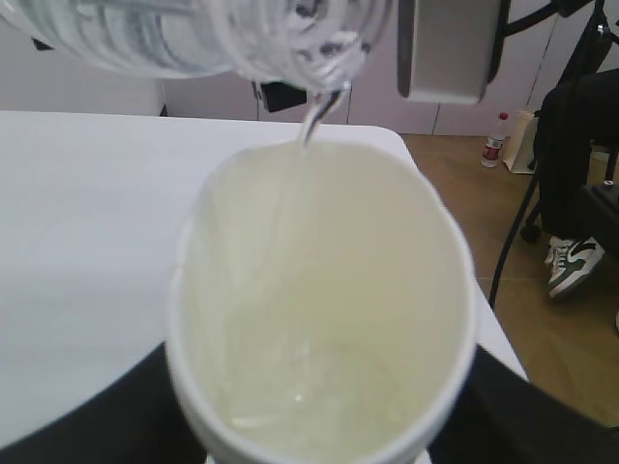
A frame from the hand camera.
Q1. Depth estimate for pixel (427,111), please.
A1. Approx. 2.28 m

Q2. Pixel (499,163) or pixel (584,390): which one is nearer the camera?
A2. Pixel (584,390)

Q3. I'm wondering how far pixel (557,309) is from pixel (427,111).
A3. Approx. 1.20 m

